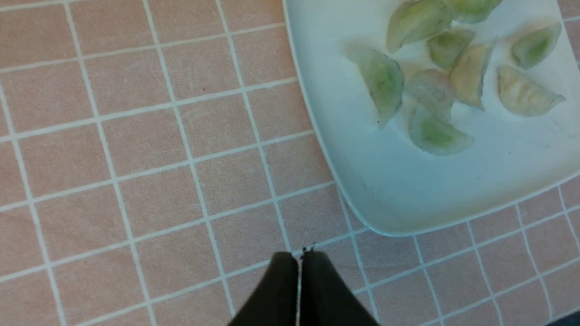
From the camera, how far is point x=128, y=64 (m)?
0.291m.
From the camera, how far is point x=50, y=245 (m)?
0.264m.
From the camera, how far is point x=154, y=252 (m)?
0.280m.
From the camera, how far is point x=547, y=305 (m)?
0.358m.
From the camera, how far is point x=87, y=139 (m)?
0.279m.
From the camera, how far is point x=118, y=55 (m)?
0.291m.
